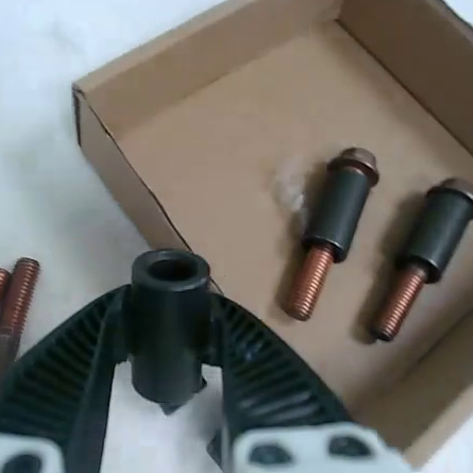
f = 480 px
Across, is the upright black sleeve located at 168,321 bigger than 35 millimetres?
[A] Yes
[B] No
B

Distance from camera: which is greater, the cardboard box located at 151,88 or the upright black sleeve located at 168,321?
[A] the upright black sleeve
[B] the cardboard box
B

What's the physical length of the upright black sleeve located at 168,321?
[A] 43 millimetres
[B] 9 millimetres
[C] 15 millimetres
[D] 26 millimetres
A

